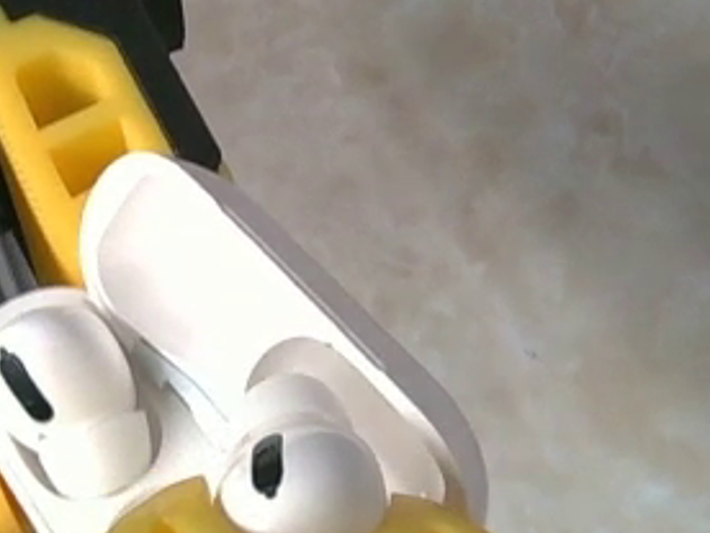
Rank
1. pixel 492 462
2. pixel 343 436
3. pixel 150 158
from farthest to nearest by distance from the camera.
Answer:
pixel 492 462
pixel 150 158
pixel 343 436

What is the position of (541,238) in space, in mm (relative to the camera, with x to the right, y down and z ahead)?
(79, -13, 438)

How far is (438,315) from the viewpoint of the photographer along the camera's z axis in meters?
0.435

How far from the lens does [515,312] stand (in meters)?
0.426

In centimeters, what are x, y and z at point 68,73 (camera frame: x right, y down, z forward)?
(-4.0, -2.7, 13.8)

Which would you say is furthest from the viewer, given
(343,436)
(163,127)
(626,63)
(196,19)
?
(196,19)

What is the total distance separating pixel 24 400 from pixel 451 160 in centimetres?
37.2

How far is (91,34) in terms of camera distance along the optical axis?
0.456ft

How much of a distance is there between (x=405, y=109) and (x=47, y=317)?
1.278 ft

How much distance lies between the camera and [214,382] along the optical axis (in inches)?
4.35

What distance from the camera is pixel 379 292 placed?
0.446 m

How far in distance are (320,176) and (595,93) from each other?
132 millimetres

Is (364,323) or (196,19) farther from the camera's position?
(196,19)

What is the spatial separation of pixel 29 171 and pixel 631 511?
0.307m

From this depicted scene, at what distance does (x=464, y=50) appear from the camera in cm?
49.0

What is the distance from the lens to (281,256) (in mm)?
107

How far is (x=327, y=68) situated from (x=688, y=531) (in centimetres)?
27.0

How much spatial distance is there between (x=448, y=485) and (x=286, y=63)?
0.441m

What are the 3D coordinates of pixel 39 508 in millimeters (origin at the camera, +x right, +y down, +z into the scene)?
(-34, 26, 111)

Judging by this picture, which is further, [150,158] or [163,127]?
[163,127]

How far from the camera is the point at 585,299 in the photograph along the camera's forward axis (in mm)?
421

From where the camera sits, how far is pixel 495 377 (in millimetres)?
417

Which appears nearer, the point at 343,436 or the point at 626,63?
the point at 343,436
